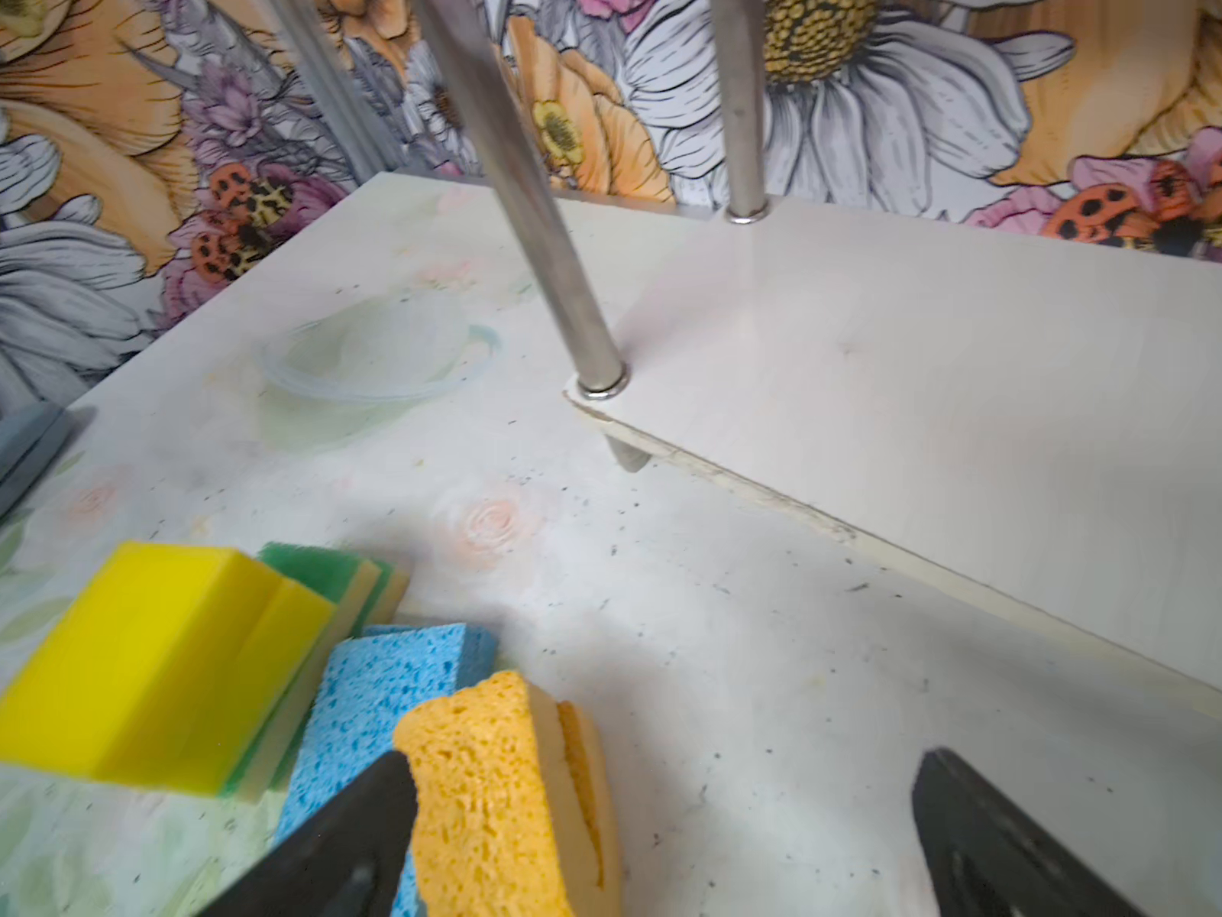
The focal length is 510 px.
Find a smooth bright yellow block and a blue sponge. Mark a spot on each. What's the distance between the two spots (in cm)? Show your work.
Smooth bright yellow block: pixel (294, 619), depth: about 24.5 cm
Blue sponge: pixel (386, 673), depth: about 25.5 cm
Offset across the image: about 4.7 cm
Depth offset = 25.5 - 24.5 = 1.0 cm
Distance = sqrt(offset across the image^2 + depth offset^2) = sqrt(4.7^2 + 1.0^2) = 4.8 cm
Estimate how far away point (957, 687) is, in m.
0.226
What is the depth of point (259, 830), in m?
0.257
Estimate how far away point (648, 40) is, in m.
0.423
